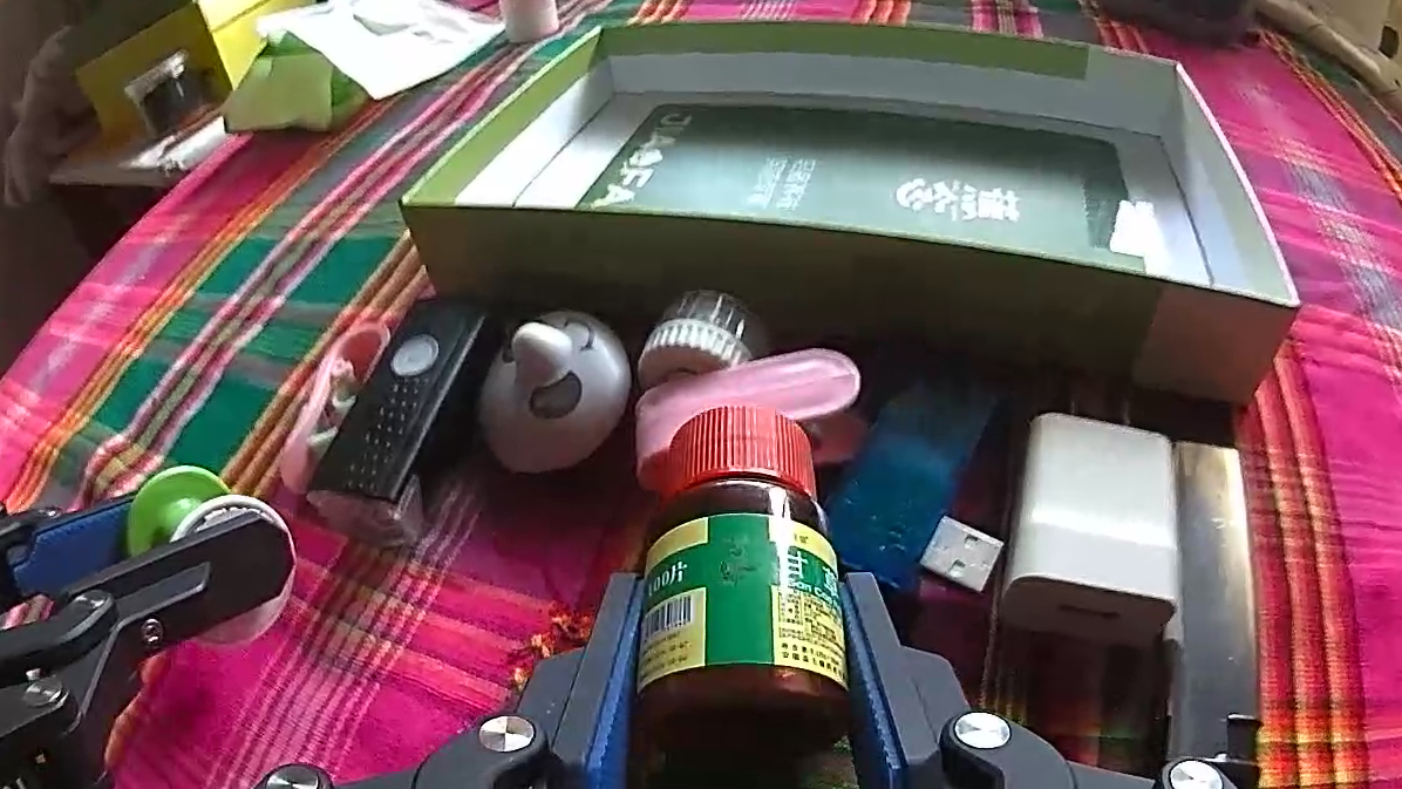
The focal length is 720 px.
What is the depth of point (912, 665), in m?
0.091
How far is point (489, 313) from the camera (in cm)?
17.6
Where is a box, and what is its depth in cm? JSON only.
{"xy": [988, 196], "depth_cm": 21.8}
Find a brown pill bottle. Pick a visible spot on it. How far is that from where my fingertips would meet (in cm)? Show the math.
Where the fingertips would meet: pixel (739, 613), depth ≈ 12.9 cm
Brown pill bottle: pixel (741, 587), depth ≈ 9.6 cm
Forward = object depth − fingertip depth = 9.6 − 12.9 = -3.3 cm
Right of the fingertips ≈ 0.0 cm
Down from the fingertips ≈ -1.3 cm
Distance = √(forward² + right² + down²) = √((-3.3)² + 0.0² + (-1.3)²) = 3.5 cm
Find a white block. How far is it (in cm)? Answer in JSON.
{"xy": [1093, 560], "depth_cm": 11.4}
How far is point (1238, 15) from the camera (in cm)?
30.5
